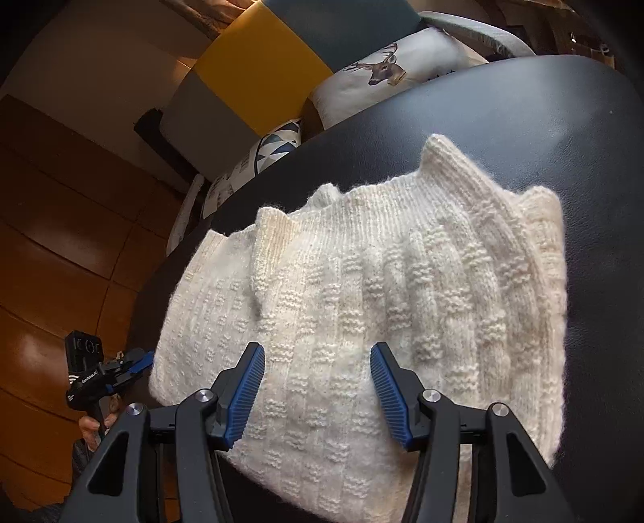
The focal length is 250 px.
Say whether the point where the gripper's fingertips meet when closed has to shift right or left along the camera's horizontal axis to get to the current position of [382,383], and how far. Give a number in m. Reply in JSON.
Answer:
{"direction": "right", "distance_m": 0.028}

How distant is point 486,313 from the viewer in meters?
0.098

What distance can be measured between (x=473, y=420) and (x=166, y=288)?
0.725m

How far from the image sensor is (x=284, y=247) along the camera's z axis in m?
0.221

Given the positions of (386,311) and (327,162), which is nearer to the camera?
(386,311)

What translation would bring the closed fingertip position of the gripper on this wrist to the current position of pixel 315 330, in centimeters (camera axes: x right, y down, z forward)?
(-0.3, -0.5, 2.8)

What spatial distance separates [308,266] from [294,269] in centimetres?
1.3

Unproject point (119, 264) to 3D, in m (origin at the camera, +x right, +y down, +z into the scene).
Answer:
(-1.060, -0.087, 1.015)

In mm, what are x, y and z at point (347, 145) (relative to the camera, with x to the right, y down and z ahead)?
(39, -180, 295)

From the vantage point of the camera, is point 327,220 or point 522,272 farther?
point 327,220

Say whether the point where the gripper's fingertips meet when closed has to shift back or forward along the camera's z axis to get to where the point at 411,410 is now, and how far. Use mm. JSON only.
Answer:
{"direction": "back", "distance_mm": 56}

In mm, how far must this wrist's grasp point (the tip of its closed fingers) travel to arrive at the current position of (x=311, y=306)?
44

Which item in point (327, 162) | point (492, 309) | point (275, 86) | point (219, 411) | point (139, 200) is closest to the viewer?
point (219, 411)

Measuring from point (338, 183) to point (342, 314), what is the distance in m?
0.182

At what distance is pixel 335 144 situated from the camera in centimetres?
31.4

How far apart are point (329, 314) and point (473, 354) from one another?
0.300ft

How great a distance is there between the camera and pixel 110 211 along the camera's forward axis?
998mm

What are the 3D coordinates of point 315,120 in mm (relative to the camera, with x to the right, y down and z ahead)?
(-8, -543, 711)

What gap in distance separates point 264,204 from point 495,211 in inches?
12.97

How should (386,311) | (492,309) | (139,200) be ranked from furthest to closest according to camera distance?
(139,200)
(386,311)
(492,309)

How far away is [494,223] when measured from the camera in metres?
0.104

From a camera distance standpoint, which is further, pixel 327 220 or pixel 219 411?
pixel 327 220

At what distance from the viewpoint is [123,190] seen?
107.8cm

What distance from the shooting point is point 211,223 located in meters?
0.505

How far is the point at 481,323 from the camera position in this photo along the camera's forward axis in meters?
0.097

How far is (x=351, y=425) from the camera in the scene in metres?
0.114

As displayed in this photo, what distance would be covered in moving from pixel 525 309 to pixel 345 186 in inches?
8.89
